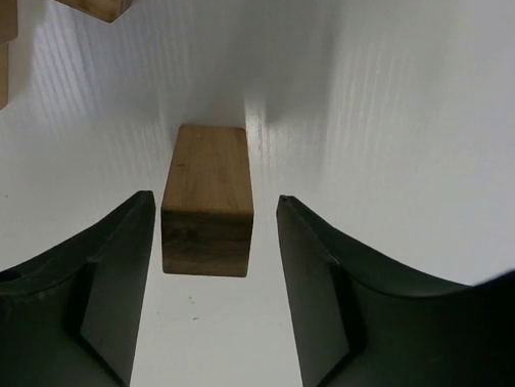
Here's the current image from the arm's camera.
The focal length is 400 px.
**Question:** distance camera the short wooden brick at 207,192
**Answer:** 132 millimetres

